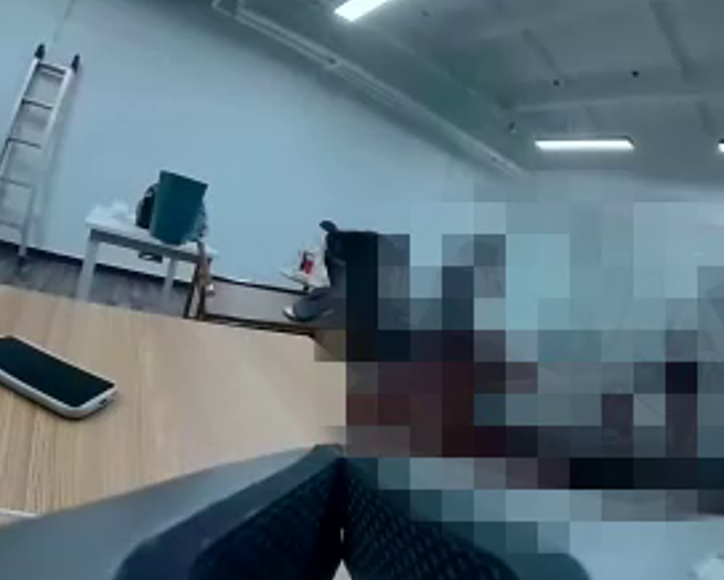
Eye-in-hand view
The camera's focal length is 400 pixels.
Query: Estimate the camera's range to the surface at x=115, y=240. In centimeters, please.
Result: around 147.7 cm
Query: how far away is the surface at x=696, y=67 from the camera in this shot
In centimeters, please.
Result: around 327.0 cm
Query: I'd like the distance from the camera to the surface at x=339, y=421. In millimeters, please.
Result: around 520 mm
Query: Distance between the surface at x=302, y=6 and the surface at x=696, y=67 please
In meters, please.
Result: around 4.316 m
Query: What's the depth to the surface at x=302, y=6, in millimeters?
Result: around 3573 mm
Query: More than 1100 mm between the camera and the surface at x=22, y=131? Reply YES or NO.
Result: YES
